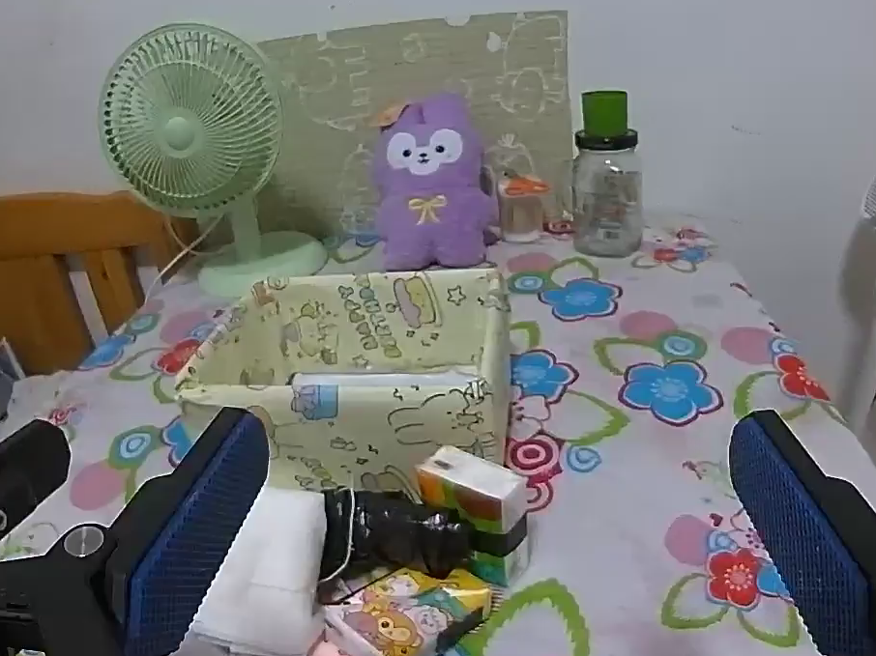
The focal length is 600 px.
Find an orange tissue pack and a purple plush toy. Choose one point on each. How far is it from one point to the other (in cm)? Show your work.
Orange tissue pack: pixel (473, 486), depth ≈ 27.7 cm
Purple plush toy: pixel (428, 187), depth ≈ 68.5 cm
Gap in the image plane ≈ 19.9 cm
Depth gap = 68.5 - 27.7 = 40.8 cm
Distance = √(gap in the image plane² + depth gap²) = √(19.9² + 40.8²) = 45.4 cm
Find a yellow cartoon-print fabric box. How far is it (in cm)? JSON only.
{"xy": [358, 417], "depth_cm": 31.6}
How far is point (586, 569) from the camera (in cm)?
29.7
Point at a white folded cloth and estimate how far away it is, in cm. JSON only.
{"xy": [271, 564], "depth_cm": 24.7}
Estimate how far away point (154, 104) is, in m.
0.54
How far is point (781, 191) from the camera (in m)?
0.81
